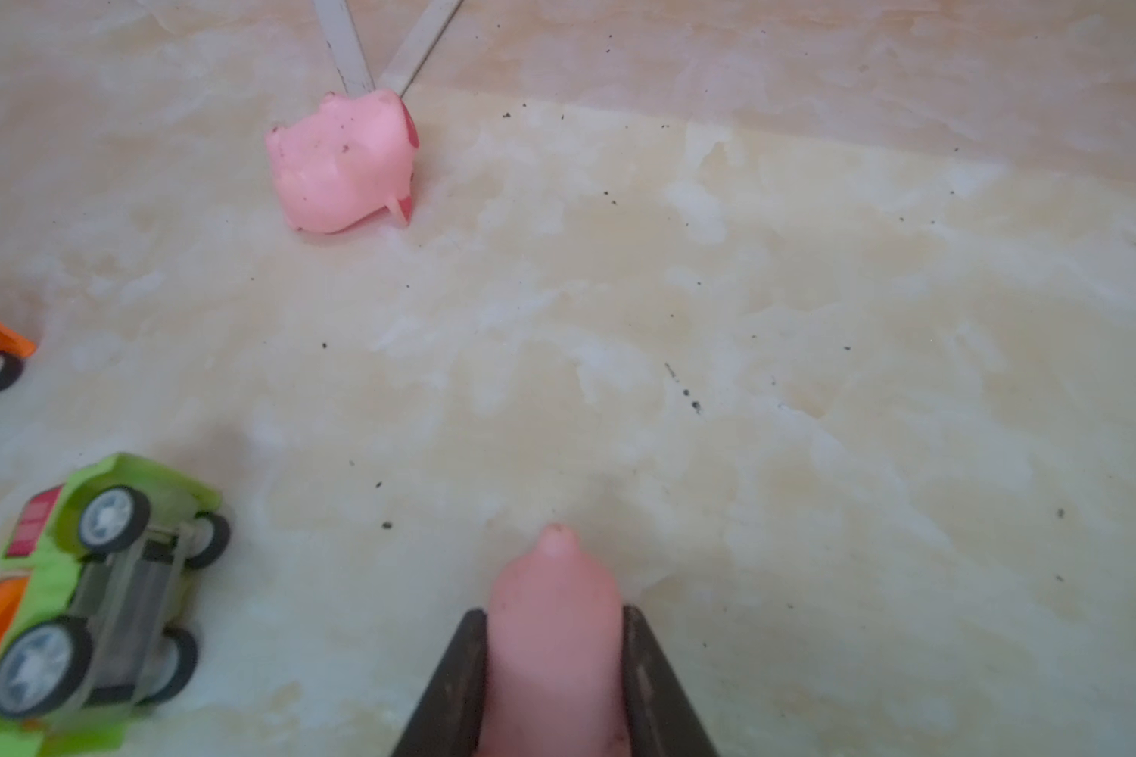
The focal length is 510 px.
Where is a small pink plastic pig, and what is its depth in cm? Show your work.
Position in the image: (343, 160)
Edge pixels: (272, 170), (415, 152)
Size in the image = sqrt((415 - 272)^2 + (170 - 152)^2) = 144 px
True size ≈ 4.0 cm
Depth = focal length * true size / size in the image = 510 * 4.0 / 144 = 14.2 cm
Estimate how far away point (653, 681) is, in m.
0.07
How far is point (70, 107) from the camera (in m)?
0.20
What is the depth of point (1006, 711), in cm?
9.4
